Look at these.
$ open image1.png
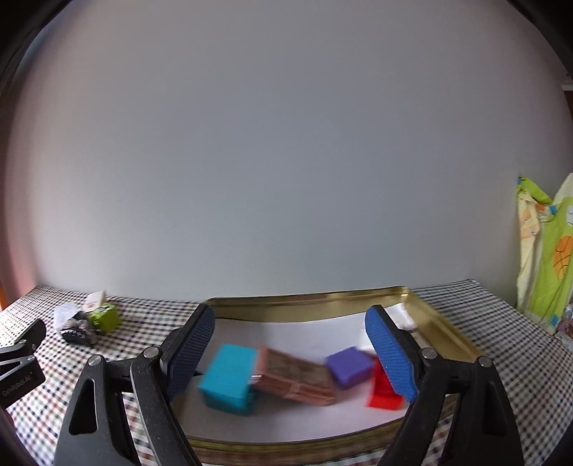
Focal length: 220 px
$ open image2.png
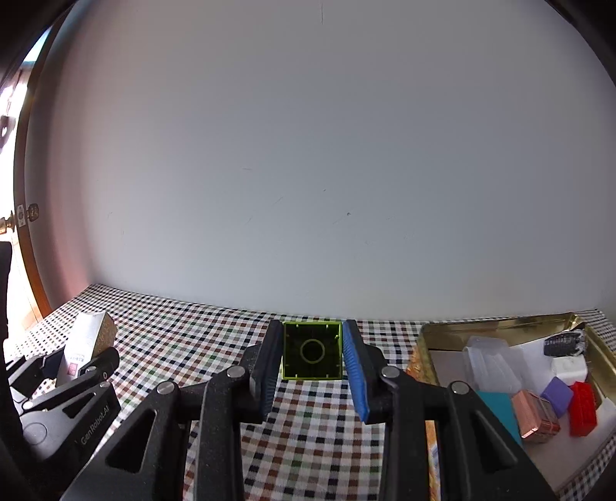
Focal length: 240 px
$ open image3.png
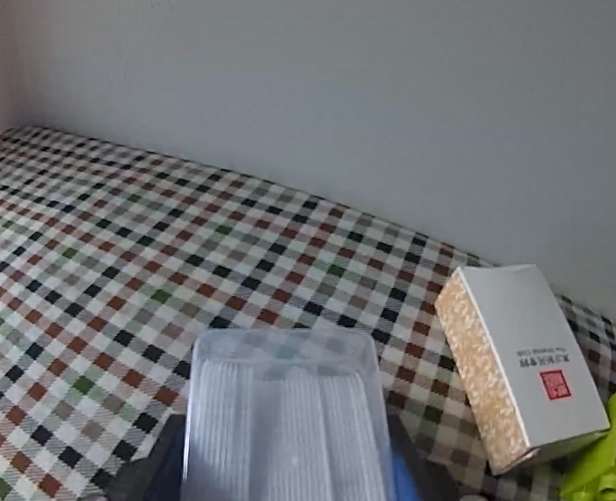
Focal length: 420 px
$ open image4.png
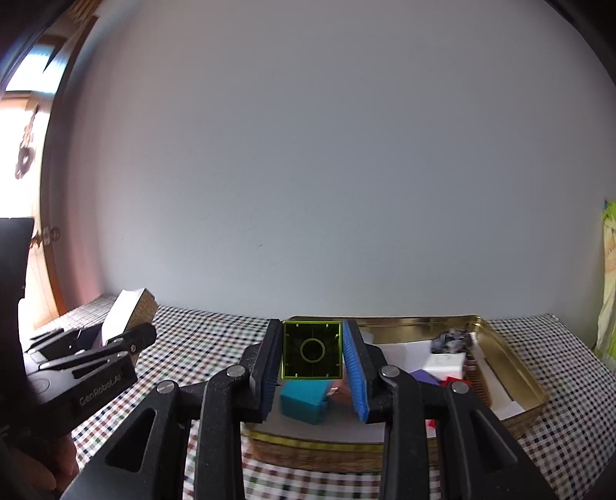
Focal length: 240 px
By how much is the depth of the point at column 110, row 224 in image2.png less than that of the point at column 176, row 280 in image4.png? 13.0 centimeters
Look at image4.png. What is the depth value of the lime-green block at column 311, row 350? approx. 11.4 centimeters
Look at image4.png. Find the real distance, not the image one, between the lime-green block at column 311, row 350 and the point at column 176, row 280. approx. 43.8 centimeters
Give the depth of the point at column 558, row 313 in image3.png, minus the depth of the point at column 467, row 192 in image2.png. -8.9 centimeters
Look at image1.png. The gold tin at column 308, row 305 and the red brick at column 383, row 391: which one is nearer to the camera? the red brick
